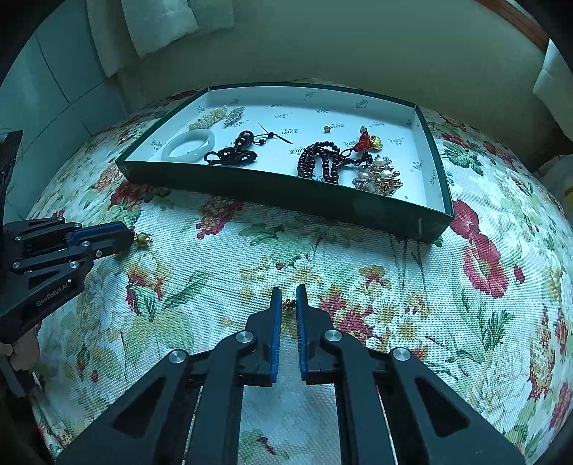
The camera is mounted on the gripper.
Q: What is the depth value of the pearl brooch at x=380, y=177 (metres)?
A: 0.162 m
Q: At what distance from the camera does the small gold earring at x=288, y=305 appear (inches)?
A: 5.1 in
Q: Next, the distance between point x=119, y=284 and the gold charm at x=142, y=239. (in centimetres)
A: 4.5 cm
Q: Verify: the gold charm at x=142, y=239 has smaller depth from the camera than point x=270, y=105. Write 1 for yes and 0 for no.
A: 1
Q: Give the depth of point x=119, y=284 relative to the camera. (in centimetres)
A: 13.9 cm
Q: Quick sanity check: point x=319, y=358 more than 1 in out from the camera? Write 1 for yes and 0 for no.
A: 1
